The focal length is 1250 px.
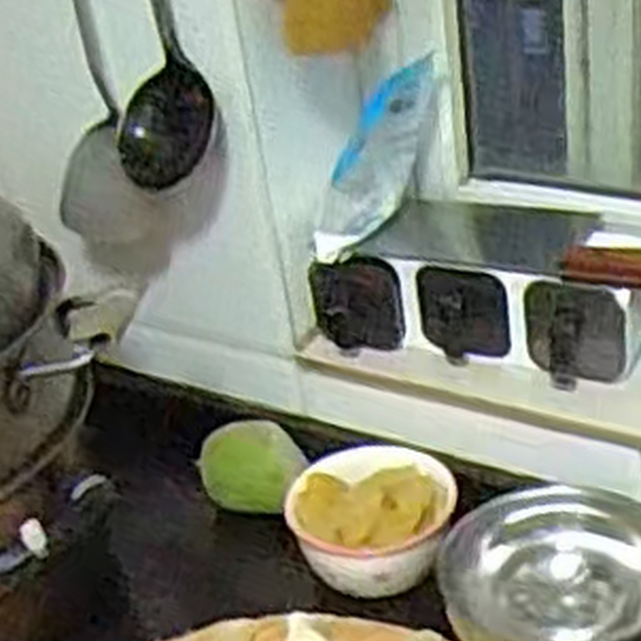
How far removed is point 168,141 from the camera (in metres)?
0.959

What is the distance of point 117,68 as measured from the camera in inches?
39.25

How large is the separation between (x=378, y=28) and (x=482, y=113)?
263 mm

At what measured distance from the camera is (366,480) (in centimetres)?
95.4

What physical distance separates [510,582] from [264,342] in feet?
1.057

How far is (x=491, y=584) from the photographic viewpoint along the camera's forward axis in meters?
0.817

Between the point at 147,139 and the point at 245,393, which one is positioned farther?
the point at 245,393

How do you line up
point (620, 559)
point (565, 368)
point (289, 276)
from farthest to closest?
1. point (289, 276)
2. point (565, 368)
3. point (620, 559)

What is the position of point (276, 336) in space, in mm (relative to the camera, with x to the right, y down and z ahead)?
(-35, 13, 1030)

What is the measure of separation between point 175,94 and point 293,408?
0.916 ft

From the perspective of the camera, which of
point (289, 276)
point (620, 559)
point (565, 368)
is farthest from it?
point (289, 276)

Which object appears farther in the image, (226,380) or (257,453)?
(226,380)

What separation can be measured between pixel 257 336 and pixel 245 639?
0.275 metres

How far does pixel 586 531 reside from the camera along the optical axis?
0.818 m

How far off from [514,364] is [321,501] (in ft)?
0.583

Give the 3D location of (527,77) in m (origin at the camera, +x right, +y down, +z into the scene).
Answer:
(0.204, -0.239, 1.217)

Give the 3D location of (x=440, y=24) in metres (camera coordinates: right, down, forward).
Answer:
(0.094, -0.232, 0.970)

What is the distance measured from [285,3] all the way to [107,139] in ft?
0.698

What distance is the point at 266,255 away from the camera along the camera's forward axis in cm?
100.3

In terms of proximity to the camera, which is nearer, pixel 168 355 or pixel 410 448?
pixel 410 448

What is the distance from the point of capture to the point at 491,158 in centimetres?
123.3

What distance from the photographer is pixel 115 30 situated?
98.7 centimetres

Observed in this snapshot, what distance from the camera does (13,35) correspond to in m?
1.160
